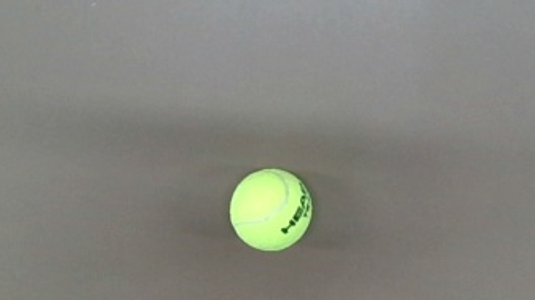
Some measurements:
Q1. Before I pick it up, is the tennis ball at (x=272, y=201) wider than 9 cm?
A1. no

